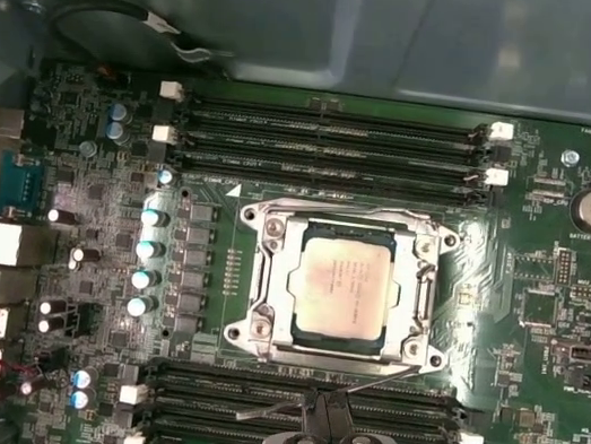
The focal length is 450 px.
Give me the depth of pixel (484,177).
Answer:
197 mm.
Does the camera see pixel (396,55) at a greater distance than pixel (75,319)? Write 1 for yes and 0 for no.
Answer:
0
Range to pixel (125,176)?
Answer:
214 mm.
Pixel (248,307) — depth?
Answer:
207 mm.
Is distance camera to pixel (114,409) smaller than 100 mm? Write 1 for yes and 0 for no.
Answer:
0
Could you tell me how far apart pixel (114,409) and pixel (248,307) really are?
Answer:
78 mm.
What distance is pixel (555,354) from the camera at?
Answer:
204 mm.
